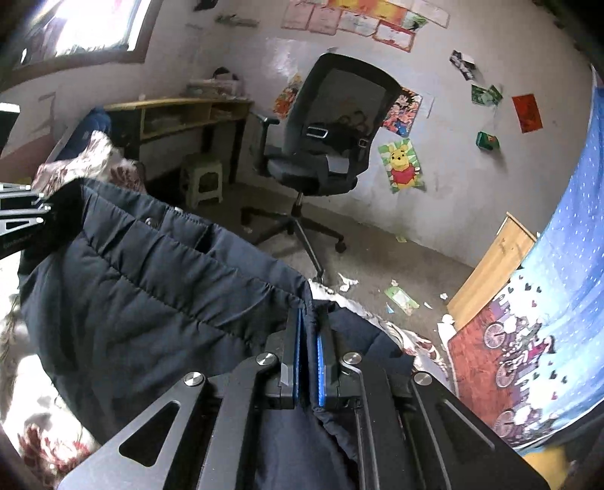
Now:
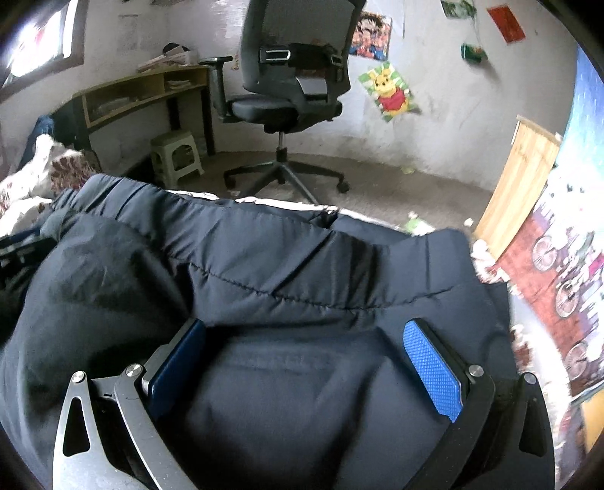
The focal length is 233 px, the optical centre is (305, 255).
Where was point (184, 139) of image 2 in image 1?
[214, 166]
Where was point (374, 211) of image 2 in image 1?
[360, 274]
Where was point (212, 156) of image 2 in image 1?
[232, 185]
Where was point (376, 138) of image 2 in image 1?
[380, 204]
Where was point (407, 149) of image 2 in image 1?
[405, 219]
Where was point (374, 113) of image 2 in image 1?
[384, 183]
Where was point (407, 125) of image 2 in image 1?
[410, 198]
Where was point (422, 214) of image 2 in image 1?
[402, 283]
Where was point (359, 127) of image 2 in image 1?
[367, 191]
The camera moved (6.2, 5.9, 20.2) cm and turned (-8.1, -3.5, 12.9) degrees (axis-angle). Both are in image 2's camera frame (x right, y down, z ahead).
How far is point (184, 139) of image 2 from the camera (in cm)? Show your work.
In image 1: (214, 166)
Lens distortion: too large to triangulate
Depth ≈ 116.6 cm
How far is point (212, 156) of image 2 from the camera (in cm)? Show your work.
In image 1: (232, 185)
Lens distortion: too large to triangulate
Depth ≈ 152.6 cm
